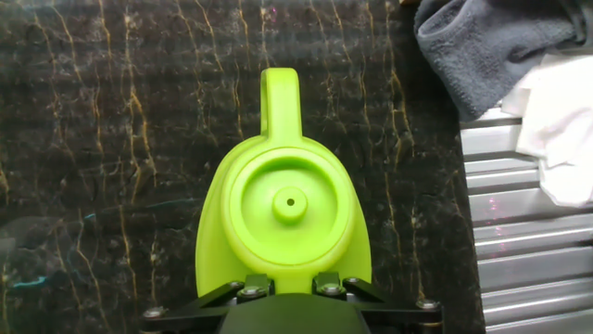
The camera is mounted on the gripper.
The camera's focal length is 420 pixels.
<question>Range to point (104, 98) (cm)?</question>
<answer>roughly 44.8 centimetres</answer>
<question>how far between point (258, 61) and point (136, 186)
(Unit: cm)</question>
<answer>roughly 19.1 centimetres</answer>
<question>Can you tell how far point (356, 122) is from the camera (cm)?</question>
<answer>roughly 48.6 centimetres</answer>
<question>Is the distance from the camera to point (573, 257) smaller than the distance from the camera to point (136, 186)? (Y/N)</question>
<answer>N</answer>
